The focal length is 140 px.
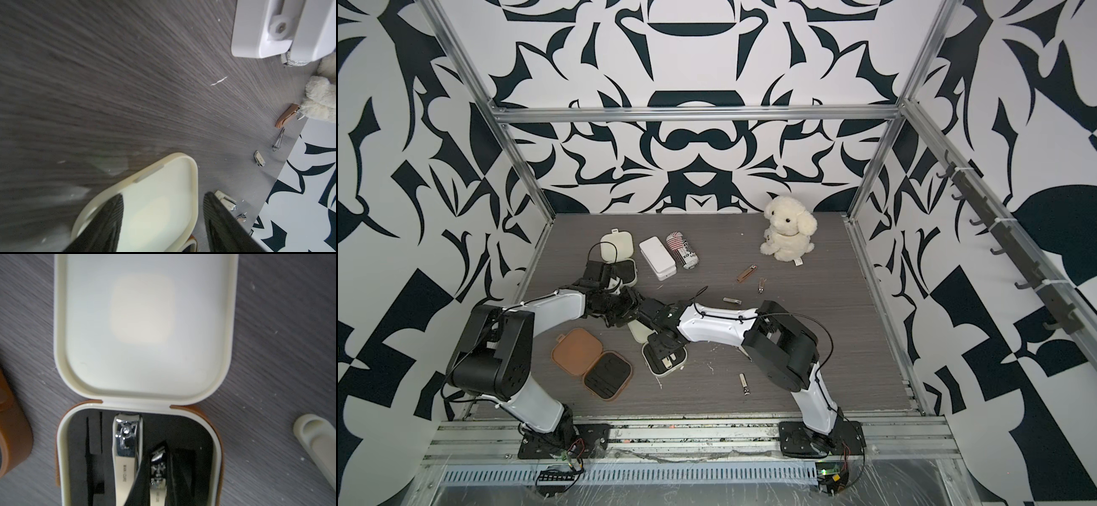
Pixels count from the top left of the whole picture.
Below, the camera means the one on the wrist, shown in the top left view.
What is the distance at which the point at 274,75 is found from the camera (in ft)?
0.674

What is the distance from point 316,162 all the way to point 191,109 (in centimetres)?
76.3

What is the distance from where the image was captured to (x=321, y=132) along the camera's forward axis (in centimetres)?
60.3

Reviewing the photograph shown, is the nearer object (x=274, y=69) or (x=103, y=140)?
(x=103, y=140)

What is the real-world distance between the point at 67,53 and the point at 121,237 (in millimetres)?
117

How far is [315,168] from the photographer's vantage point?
1.961ft

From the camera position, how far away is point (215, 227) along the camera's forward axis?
3.13 inches

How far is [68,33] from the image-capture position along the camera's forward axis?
0.052m

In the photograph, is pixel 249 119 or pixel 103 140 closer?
pixel 103 140

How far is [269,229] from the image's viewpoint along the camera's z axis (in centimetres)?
65.9

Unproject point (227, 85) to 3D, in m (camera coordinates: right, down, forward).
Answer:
(0.056, -0.036, 0.136)

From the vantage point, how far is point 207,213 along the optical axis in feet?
0.297

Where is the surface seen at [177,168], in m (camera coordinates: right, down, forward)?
(0.008, 0.034, 0.124)

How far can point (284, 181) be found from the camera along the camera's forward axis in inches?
25.67

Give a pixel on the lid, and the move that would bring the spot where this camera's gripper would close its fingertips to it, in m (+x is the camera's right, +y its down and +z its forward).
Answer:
[158, 196], offset (-0.003, 0.007, 0.022)

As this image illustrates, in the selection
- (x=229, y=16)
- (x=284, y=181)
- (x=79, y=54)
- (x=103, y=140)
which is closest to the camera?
(x=79, y=54)

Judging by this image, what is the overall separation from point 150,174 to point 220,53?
0.104 m
